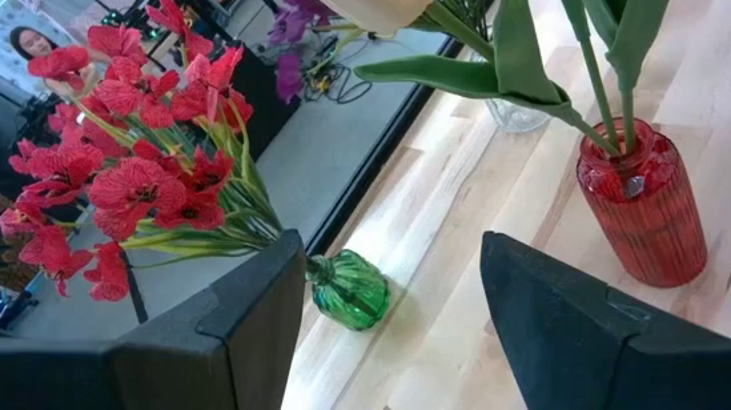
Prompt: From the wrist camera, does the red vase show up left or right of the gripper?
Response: right

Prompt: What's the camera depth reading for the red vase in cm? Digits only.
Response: 23.0

